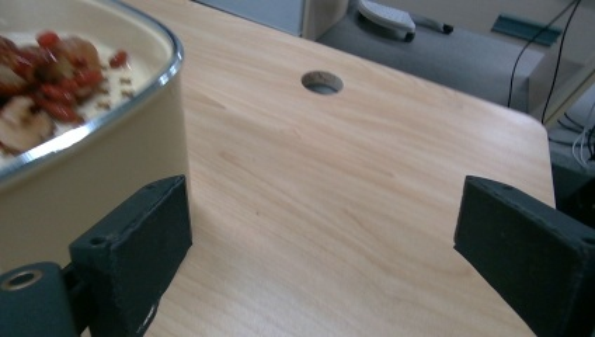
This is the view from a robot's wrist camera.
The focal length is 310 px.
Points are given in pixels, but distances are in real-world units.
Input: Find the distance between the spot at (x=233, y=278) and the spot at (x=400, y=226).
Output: about 0.13 m
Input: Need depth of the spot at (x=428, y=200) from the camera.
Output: about 0.26 m
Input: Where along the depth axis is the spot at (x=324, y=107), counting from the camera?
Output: about 0.32 m
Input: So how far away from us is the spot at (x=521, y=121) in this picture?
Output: about 0.35 m
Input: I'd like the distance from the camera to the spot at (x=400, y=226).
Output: about 0.23 m
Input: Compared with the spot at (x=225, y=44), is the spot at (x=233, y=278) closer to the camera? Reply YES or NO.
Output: YES
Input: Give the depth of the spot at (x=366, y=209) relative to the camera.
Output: about 0.24 m
